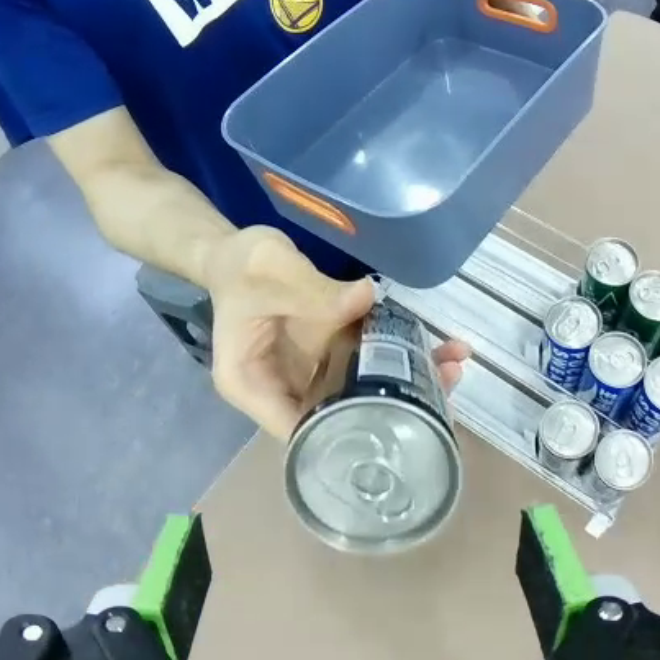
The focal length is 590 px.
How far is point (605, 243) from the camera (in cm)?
52.7
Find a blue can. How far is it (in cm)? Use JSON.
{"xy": [570, 323], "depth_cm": 50.6}
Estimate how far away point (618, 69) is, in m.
0.782
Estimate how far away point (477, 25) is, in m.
0.499
